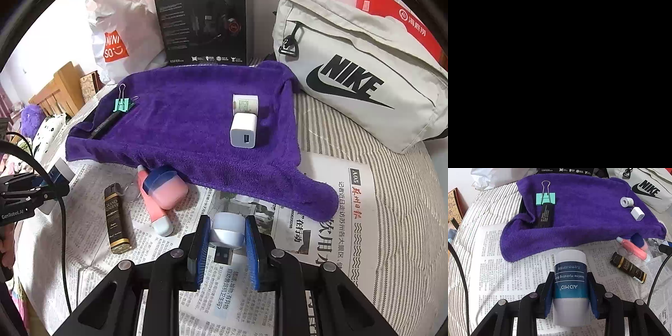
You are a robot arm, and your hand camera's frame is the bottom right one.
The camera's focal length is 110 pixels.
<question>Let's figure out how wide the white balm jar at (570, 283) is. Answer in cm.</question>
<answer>3.1</answer>
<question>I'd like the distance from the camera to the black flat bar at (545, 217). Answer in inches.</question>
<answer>6.9</answer>
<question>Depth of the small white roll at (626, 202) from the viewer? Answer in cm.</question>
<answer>24.5</answer>
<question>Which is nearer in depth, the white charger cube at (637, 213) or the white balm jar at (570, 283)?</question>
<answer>white balm jar</answer>
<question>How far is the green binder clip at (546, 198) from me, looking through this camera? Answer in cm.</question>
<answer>20.5</answer>
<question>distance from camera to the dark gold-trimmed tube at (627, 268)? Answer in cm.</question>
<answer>15.7</answer>
